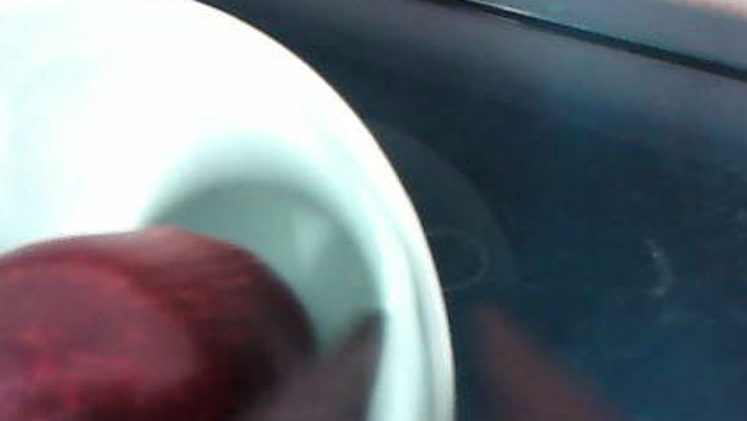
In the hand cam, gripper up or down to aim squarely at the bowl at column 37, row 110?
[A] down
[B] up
B
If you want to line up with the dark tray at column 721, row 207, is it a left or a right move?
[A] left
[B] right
B
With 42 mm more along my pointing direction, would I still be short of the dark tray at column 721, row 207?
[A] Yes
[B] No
B
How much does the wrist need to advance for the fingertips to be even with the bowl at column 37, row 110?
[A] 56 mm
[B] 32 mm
B
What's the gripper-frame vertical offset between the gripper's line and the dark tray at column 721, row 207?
Up: 6 mm.
